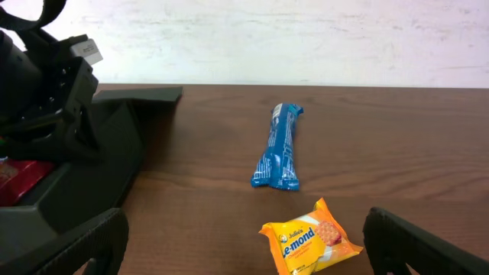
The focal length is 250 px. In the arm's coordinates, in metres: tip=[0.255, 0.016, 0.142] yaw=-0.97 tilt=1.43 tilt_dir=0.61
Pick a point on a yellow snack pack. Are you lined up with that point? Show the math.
Yellow snack pack: at (311, 244)
Where the gripper would land if lowered vertically: below the image
Error right in the image ≈ 0.058 m
Error up in the image ≈ 0.080 m
Image right, in the arm's axes = (cos(yaw), sin(yaw)) = (cos(-0.97), sin(-0.97)) = (0.565, -0.825)
Image up, in the arm's axes = (-sin(yaw), cos(yaw)) = (0.825, 0.565)
Move = error right × image right + error up × image up = 0.058 × (0.565, -0.825) + 0.080 × (0.825, 0.565) = (0.099, -0.003) m
Goal = tip + move = (0.255, 0.016) + (0.099, -0.003) = (0.354, 0.013) m
Distance to move = √(0.099² + (-0.003)²) = 0.099 m
Lined up (within 0.02 m)? 0.099 ≥ 0.02, so no
